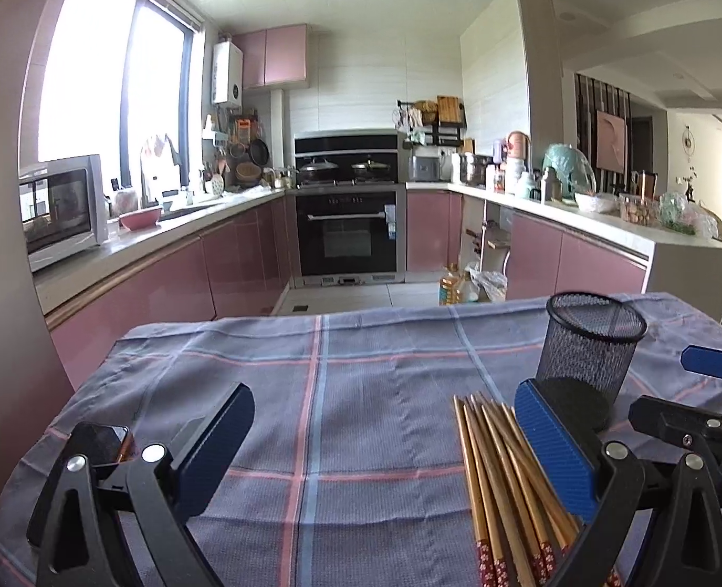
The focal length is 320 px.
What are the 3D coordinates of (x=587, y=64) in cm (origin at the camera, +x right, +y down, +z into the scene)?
(228.9, -238.7, 207.2)

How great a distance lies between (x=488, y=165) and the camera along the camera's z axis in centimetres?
190.8

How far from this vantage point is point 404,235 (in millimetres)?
2448

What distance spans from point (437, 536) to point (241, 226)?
1521mm

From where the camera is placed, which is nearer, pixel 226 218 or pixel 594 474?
pixel 594 474

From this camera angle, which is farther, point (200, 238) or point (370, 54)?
point (370, 54)

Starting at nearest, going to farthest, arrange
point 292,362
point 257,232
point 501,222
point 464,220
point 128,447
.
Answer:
1. point 128,447
2. point 292,362
3. point 501,222
4. point 257,232
5. point 464,220

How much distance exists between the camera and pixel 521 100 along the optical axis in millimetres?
1538

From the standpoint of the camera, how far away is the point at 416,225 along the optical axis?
7.931ft

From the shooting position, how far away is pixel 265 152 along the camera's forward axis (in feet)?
8.693

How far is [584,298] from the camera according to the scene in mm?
236

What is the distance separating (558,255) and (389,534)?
1.109 meters

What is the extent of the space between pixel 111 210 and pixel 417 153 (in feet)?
8.025

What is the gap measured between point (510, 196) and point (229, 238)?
1306 millimetres

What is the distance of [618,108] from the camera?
244.1cm

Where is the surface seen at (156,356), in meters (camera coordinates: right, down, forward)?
(-0.246, 0.075, 0.326)

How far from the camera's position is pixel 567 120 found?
2560mm

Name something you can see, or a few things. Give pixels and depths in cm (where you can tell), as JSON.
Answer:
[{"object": "blue-grey cloth", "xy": [328, 399], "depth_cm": 27.8}, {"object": "cup", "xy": [588, 352], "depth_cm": 18.3}, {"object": "chopsticks", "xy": [502, 483], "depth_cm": 17.4}, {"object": "microwave", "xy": [61, 210]}]
